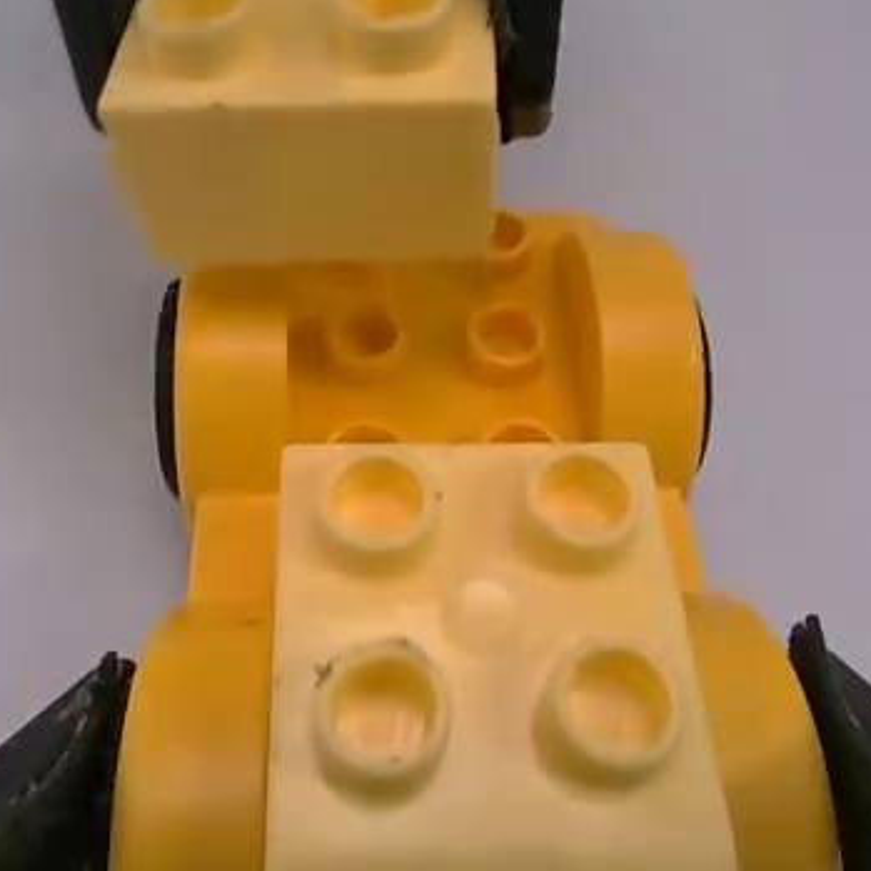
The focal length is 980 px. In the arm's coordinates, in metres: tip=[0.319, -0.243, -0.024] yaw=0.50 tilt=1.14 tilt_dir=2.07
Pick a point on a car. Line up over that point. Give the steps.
Car: at (230, 390)
Going straight down, the gripper lands at: (433, 714)
Error right in the image ≈ -0.019 m
Error up in the image ≈ 0.024 m
Image right, in the arm's axes = (cos(yaw), sin(yaw)) = (cos(0.50), sin(0.50)) = (0.878, 0.479)
Image up, in the arm's axes = (-sin(yaw), cos(yaw)) = (-0.479, 0.878)
Move = error right × image right + error up × image up = -0.019 × (0.878, 0.479) + 0.024 × (-0.479, 0.878) = (-0.028, 0.012) m
Target = tip + move = (0.319, -0.243) + (-0.028, 0.012) = (0.291, -0.231) m
Distance to move = √((-0.028)² + 0.012²) = 0.030 m
Lined up before moving (within 0.02 m)? 0.030 ≥ 0.02, so no
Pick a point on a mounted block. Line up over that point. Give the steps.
Mounted block: at (482, 617)
Going straight down, the gripper lands at: (433, 714)
Error right in the image ≈ 0.004 m
Error up in the image ≈ -0.003 m
Image right, in the arm's axes = (cos(yaw), sin(yaw)) = (cos(0.50), sin(0.50)) = (0.878, 0.479)
Image up, in the arm's axes = (-sin(yaw), cos(yaw)) = (-0.479, 0.878)
Move = error right × image right + error up × image up = 0.004 × (0.878, 0.479) + (-0.003) × (-0.479, 0.878) = (0.005, -0.001) m
Target = tip + move = (0.319, -0.243) + (0.005, -0.001) = (0.324, -0.244) m
Distance to move = √(0.005² + (-0.001)²) = 0.005 m
Lined up before moving (within 0.02 m)? 0.005 < 0.02, so yes
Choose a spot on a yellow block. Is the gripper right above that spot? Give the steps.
Yellow block: at (310, 190)
Going straight down, the gripper lands at: (433, 714)
Error right in the image ≈ -0.010 m
Error up in the image ≈ 0.032 m
Image right, in the arm's axes = (cos(yaw), sin(yaw)) = (cos(0.50), sin(0.50)) = (0.878, 0.479)
Image up, in the arm's axes = (-sin(yaw), cos(yaw)) = (-0.479, 0.878)
Move = error right × image right + error up × image up = -0.010 × (0.878, 0.479) + 0.032 × (-0.479, 0.878) = (-0.024, 0.023) m
Target = tip + move = (0.319, -0.243) + (-0.024, 0.023) = (0.295, -0.220) m
Distance to move = √((-0.024)² + 0.023²) = 0.033 m
Lined up (within 0.02 m)? 0.033 ≥ 0.02, so no
